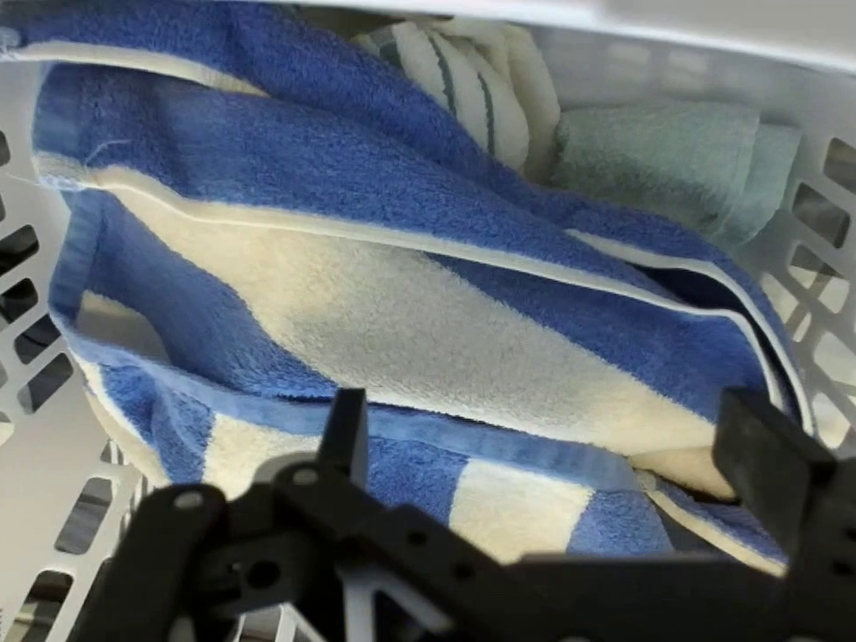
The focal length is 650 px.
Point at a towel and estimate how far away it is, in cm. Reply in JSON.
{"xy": [314, 251], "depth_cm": 28.4}
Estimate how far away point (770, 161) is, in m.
0.36
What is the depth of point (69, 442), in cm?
44.2
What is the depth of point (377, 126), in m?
0.27
